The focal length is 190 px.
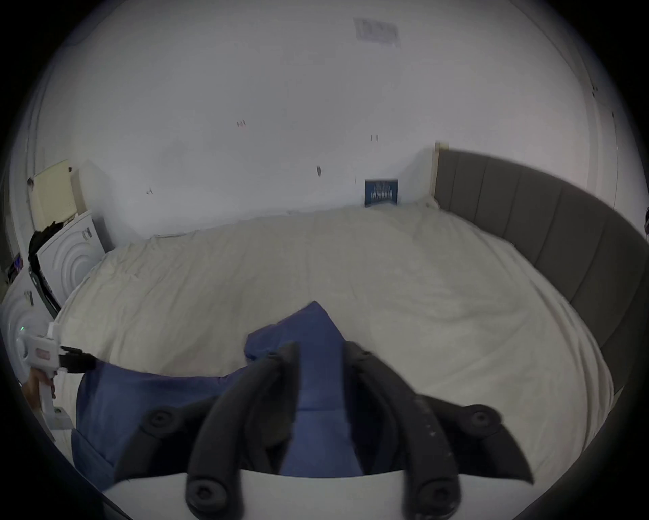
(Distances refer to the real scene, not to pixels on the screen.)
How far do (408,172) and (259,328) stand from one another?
96.6 cm

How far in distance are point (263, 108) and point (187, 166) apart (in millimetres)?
473

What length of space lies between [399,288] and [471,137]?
1.113m

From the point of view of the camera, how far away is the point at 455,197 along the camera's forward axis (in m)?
0.653

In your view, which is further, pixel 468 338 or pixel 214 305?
pixel 214 305

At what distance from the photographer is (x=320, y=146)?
778 mm

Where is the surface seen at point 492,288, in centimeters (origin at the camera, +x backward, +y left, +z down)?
(-32.3, -37.9, 6.4)

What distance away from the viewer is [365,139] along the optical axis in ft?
2.538

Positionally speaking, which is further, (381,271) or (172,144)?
(172,144)

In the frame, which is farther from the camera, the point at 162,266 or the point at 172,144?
the point at 172,144

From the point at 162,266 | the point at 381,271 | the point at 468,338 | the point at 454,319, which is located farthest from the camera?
the point at 162,266

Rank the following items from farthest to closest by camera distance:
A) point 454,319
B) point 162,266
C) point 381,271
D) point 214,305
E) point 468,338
point 162,266 → point 381,271 → point 214,305 → point 454,319 → point 468,338

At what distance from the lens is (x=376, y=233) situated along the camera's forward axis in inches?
23.78

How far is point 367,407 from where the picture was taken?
6.6cm

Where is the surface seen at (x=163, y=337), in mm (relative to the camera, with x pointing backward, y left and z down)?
(-282, 331, 158)

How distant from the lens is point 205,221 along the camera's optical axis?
893mm

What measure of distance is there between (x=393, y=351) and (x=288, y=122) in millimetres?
912

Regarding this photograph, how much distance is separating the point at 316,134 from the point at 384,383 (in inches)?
36.28

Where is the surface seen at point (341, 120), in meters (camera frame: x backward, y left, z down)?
(-0.719, -0.074, -0.632)

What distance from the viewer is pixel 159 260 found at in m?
0.567

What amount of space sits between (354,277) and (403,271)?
4.65 inches

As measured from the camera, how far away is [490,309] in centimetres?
28.0

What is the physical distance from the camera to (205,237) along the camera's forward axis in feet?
2.334
